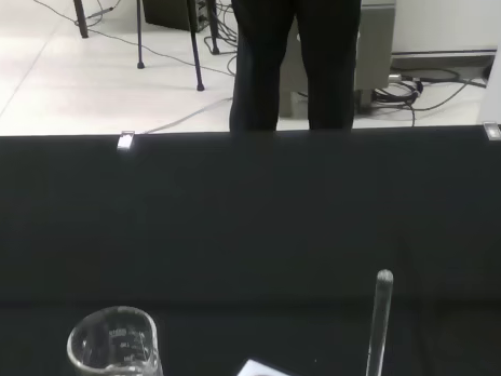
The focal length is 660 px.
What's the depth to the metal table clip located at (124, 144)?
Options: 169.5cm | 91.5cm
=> 91.5cm
